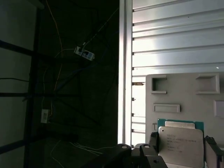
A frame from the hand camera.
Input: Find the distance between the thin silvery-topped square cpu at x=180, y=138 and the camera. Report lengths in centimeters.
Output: That's 14.7 cm.
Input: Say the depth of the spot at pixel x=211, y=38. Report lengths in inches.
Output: Roughly 11.5 in from the viewpoint.
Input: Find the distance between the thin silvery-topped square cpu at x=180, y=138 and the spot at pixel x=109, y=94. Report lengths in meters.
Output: Looks like 0.978 m.
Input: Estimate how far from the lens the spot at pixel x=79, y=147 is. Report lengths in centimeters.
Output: 115.7 cm or so.
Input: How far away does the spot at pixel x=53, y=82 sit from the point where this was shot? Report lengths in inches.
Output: 53.5 in from the camera.
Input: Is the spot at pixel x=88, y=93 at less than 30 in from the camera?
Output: No
